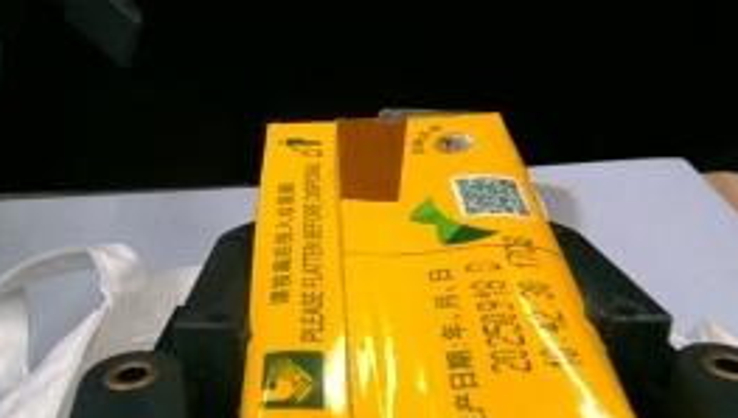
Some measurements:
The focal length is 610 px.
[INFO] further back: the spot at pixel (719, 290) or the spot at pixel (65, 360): the spot at pixel (719, 290)
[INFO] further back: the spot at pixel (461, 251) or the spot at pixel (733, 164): the spot at pixel (733, 164)
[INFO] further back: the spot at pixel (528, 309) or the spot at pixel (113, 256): the spot at pixel (113, 256)
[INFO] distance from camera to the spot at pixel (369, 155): 10 cm
